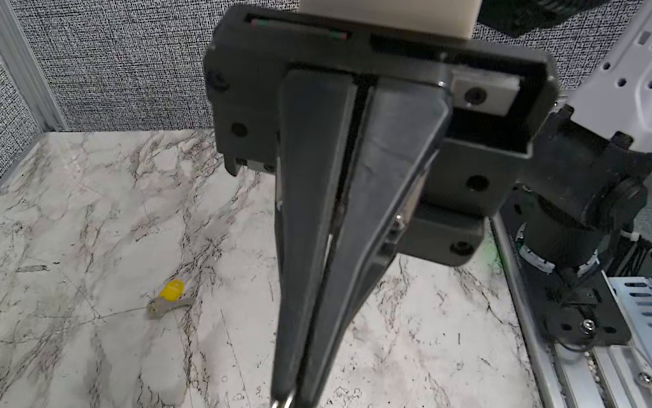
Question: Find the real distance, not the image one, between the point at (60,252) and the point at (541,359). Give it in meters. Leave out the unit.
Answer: 0.542

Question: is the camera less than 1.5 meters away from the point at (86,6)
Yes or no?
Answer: Yes.

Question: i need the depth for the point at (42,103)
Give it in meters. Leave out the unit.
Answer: 0.723

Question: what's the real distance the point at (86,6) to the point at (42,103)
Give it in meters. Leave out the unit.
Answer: 0.211

